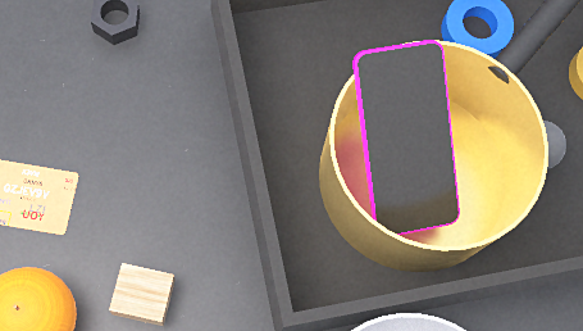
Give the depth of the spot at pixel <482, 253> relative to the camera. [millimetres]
about 775 mm
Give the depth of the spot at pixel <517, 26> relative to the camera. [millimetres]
about 844 mm
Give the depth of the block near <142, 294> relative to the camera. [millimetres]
about 719 mm
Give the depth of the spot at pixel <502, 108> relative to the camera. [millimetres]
about 760 mm
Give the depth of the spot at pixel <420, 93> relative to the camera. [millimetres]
about 716 mm
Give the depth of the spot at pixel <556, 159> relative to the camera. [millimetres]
about 772 mm
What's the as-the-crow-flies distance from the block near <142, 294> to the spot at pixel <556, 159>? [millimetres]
about 360 mm
